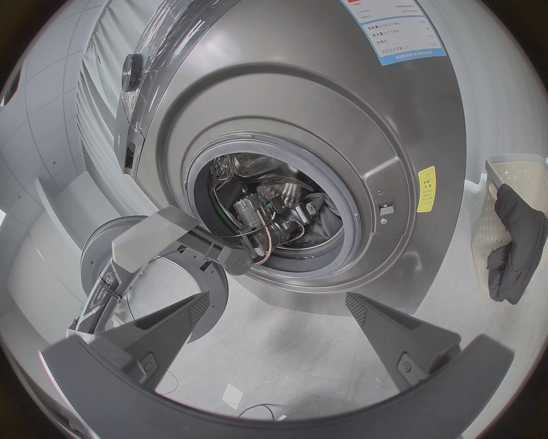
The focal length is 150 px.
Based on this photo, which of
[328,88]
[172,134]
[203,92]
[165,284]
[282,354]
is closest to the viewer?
[328,88]

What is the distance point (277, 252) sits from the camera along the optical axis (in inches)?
16.16

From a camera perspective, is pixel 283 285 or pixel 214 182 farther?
pixel 283 285

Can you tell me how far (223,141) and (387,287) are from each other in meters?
0.39

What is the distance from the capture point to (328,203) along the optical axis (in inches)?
14.61

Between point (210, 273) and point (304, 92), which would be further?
point (210, 273)

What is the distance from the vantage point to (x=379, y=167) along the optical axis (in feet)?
0.41

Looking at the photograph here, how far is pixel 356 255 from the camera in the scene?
0.22 metres

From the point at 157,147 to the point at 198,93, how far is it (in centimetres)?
13.5

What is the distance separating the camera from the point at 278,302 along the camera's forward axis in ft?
1.84

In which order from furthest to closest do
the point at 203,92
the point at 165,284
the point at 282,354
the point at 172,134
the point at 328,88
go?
the point at 282,354 > the point at 165,284 > the point at 172,134 > the point at 203,92 > the point at 328,88

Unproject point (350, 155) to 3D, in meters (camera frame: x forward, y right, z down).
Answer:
(0.131, 0.074, -0.063)

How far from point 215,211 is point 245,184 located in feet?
0.87

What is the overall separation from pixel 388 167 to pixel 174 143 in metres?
0.29

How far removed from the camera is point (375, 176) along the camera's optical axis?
0.13 m

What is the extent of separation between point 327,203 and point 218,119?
311 millimetres

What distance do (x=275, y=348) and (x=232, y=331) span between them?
267 mm

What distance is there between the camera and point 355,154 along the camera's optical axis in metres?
0.13

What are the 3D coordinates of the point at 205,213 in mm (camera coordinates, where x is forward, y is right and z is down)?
(320, -157, -13)

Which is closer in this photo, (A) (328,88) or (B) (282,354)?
(A) (328,88)

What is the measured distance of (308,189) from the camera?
488 mm

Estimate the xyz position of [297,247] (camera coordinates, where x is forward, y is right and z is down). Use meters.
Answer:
(0.395, 0.060, 0.077)

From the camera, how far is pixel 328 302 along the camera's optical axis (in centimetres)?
38.6
